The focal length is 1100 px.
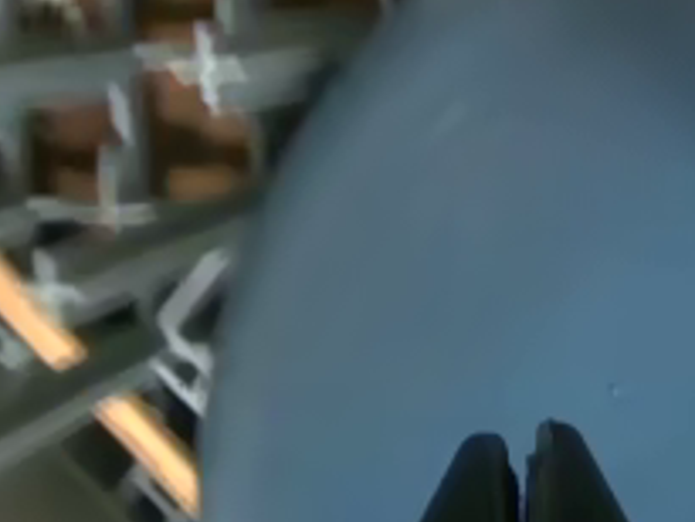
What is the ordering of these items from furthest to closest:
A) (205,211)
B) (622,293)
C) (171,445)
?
1. (171,445)
2. (205,211)
3. (622,293)

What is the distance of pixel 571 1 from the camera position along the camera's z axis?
14.8 centimetres

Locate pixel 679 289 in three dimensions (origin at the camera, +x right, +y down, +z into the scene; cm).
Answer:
(4.1, 0.4, 13.4)

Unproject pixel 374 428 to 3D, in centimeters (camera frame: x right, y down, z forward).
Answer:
(0.4, 2.3, 16.0)

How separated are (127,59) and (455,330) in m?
0.154

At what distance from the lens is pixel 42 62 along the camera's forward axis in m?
0.249

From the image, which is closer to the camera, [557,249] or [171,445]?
[557,249]

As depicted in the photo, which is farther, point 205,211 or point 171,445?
point 171,445

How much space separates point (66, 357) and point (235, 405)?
128mm

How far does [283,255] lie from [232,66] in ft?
0.109

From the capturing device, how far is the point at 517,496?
83mm

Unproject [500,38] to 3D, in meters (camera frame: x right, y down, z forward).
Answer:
(0.022, -0.031, 0.153)

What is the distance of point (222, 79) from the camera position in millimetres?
182

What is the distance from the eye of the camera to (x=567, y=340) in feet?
0.466

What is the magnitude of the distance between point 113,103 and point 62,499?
0.105 m

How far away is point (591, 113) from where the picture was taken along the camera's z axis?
142 mm

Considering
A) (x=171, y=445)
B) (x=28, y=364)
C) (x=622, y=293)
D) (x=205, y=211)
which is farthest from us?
(x=28, y=364)

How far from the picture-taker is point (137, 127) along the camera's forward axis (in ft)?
0.946

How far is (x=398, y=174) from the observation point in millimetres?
160

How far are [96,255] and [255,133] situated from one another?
67mm

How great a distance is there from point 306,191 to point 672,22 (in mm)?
63

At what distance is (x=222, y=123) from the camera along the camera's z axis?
28.7cm

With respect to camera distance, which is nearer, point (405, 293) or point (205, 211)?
point (405, 293)
